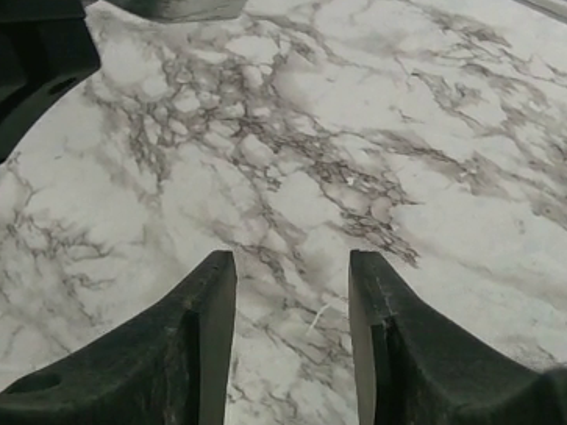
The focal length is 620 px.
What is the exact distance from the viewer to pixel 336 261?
0.42 m

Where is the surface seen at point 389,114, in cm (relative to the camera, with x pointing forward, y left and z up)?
(51.6, -9.0, 8.3)

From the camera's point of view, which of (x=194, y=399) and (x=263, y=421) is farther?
(x=263, y=421)

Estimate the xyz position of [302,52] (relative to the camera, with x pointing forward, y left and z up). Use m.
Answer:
(0.586, -0.018, 0.154)

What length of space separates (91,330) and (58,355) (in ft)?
0.08

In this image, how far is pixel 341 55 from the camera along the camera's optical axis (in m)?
0.58

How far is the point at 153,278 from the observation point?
42.5cm

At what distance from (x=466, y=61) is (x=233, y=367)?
35.7 cm

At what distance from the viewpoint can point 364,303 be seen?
11.0 centimetres

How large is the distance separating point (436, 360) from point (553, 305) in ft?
1.12

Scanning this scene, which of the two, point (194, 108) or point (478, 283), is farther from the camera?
point (194, 108)

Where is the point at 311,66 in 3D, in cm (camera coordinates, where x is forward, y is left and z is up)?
(57.0, -2.7, 13.7)

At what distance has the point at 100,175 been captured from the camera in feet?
1.63

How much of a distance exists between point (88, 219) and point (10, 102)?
34.2 centimetres

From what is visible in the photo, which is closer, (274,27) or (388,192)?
(388,192)

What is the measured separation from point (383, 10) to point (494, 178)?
0.26 m

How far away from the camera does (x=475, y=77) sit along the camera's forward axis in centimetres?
54.1

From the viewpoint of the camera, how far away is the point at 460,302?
0.39 metres

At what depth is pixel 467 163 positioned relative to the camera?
0.47 meters

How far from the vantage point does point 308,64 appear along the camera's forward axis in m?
0.57

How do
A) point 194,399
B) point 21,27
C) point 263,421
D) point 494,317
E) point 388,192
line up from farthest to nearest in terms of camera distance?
point 388,192, point 494,317, point 263,421, point 21,27, point 194,399

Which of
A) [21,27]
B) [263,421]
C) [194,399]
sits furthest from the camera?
[263,421]

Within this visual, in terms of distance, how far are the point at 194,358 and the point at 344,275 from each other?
323mm
